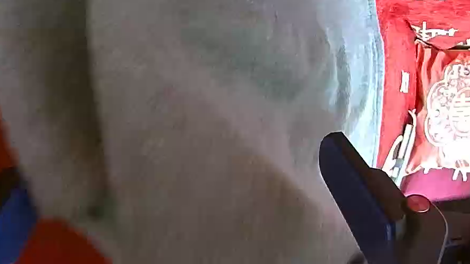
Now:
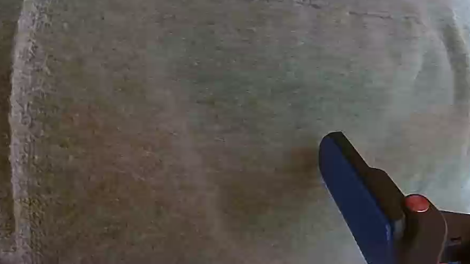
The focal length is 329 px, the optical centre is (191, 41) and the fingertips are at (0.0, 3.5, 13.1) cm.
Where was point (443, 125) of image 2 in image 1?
[324, 118]
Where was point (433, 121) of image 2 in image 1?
[319, 113]
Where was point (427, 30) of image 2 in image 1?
[329, 49]
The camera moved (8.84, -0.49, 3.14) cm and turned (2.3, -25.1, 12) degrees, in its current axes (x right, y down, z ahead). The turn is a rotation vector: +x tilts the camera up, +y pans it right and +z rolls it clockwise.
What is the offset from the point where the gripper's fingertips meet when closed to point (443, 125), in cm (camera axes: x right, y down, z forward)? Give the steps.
Match in image 1: (324, 118)
Lens distortion: too large to triangulate
Estimated depth ~ 15.4 cm
Right of the camera ~ 15.6 cm
Down from the camera ~ 5.2 cm
From the fingertips = (right, down, depth) - fingertips = (15.6, 5.2, 15.4) - (0.0, 3.5, 13.1) = (15.6, 1.7, 2.3) cm
Would the fingertips close on that exact spot? no
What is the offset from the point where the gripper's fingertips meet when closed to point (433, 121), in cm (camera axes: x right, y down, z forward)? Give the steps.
Match in image 1: (319, 113)
Lens distortion: too large to triangulate
Estimated depth ~ 15.2 cm
Right of the camera ~ 14.4 cm
Down from the camera ~ 4.8 cm
From the fingertips = (right, down, depth) - fingertips = (14.4, 4.8, 15.2) - (0.0, 3.5, 13.1) = (14.4, 1.3, 2.1) cm
Would the fingertips close on that exact spot? no
